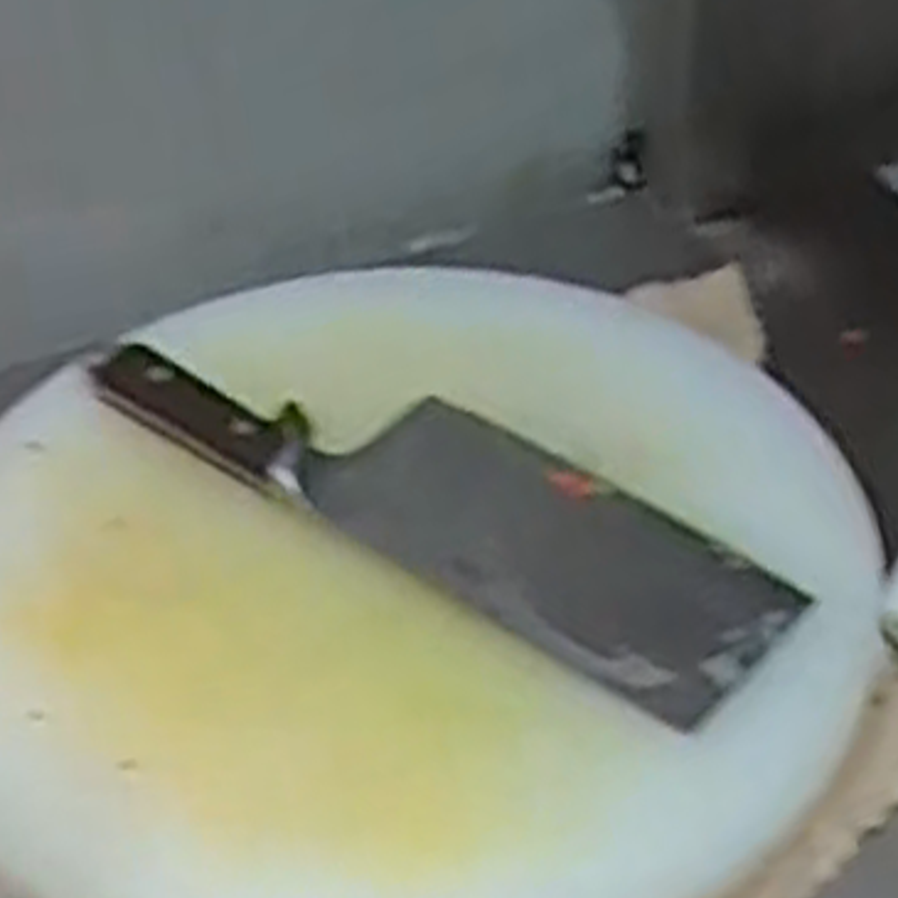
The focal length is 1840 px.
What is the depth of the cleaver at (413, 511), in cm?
72.7
